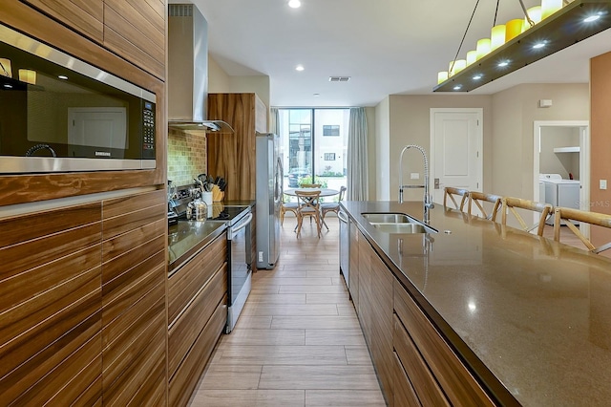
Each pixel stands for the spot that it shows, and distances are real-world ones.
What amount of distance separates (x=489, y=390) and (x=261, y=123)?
432 centimetres

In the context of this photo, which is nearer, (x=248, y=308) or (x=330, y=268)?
(x=248, y=308)

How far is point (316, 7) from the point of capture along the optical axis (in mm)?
3113

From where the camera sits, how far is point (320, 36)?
3807 mm

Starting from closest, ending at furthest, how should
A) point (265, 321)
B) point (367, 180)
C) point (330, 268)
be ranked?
point (265, 321) → point (330, 268) → point (367, 180)

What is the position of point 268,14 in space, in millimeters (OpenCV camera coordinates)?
(-339, -1738, 3264)

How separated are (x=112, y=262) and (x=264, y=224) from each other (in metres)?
3.31

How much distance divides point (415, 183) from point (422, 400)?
6.10 metres

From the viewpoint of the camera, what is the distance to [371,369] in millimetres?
2215

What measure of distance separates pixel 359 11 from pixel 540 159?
22.9 feet

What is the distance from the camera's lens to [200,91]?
318 cm

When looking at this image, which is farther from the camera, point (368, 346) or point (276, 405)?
point (368, 346)

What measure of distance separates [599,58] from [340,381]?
5.09 metres

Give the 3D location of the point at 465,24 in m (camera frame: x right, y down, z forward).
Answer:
(1.58, -1.77, 3.50)

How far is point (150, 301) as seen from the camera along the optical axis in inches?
51.6

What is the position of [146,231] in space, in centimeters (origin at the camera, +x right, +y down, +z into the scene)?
(-57, 10, 127)

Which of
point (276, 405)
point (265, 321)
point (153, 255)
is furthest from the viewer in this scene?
point (265, 321)

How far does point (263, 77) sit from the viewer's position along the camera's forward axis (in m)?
5.37

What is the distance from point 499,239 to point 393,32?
2.68m

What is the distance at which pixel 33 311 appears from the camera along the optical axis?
0.74 m

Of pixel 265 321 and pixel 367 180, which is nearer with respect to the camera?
pixel 265 321

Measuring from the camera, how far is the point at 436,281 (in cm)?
120

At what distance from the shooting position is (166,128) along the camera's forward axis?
148 cm
